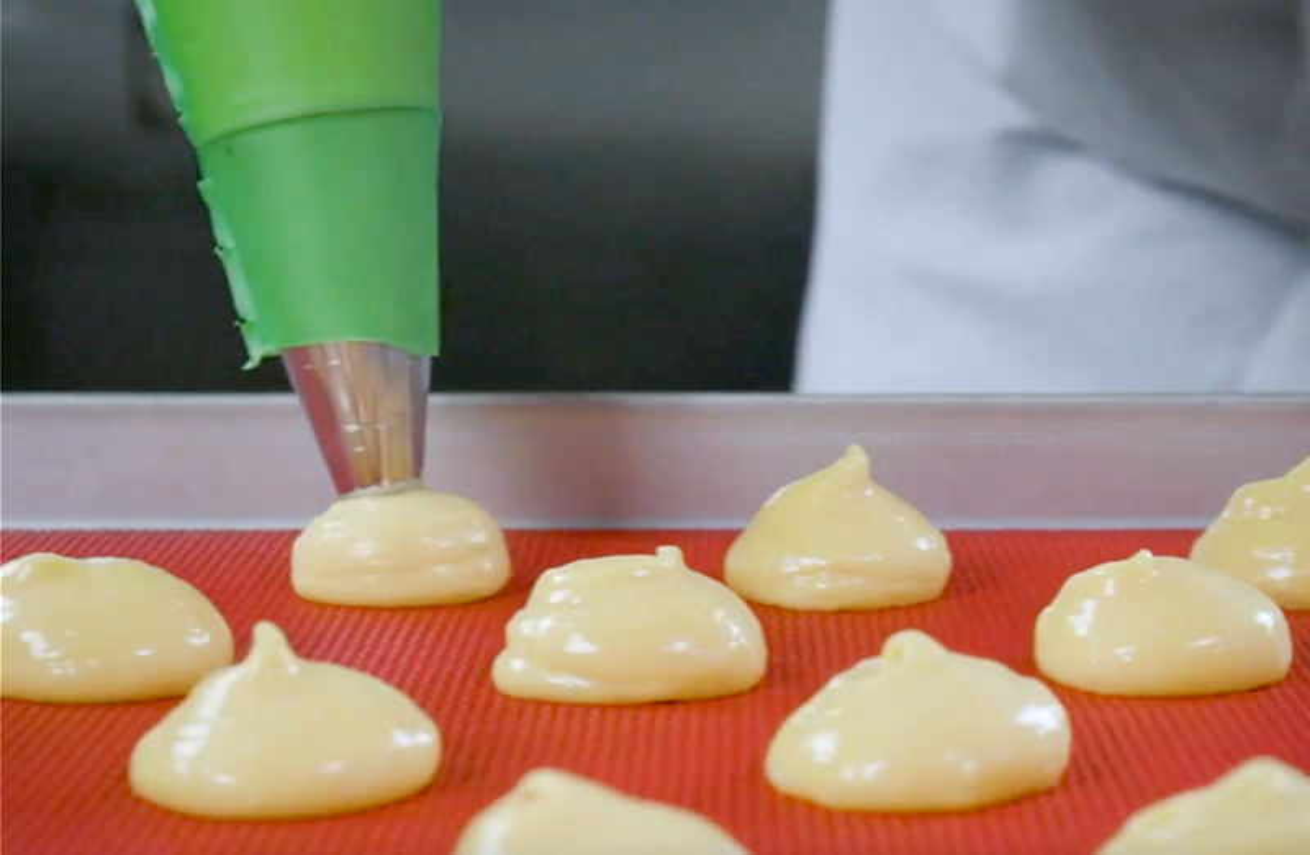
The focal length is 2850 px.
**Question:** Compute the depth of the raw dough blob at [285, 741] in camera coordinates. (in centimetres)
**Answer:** 40.1 centimetres

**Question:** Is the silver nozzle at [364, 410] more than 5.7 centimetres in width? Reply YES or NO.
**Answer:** NO

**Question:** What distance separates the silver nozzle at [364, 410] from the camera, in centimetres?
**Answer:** 51.0 centimetres

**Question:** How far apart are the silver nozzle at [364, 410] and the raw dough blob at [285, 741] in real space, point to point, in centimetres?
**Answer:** 11.8 centimetres

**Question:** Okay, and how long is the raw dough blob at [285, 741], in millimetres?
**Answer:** 43 millimetres

